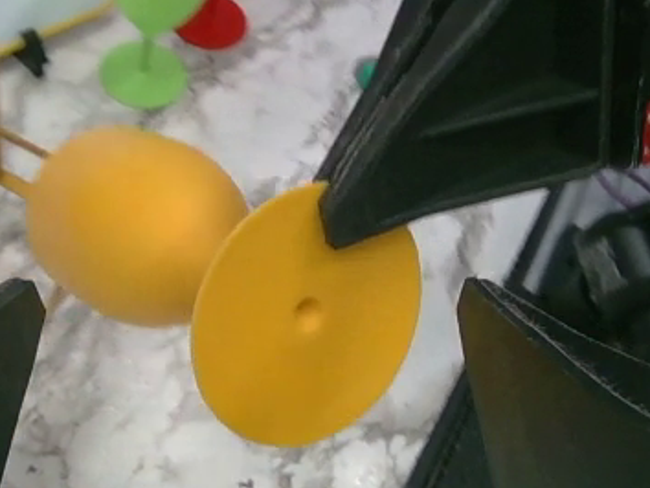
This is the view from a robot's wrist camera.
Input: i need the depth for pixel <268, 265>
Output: 19 centimetres
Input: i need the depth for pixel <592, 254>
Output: 52 centimetres
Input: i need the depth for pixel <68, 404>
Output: 47 centimetres
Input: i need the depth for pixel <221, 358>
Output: 19 centimetres
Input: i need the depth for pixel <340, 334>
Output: 21 centimetres
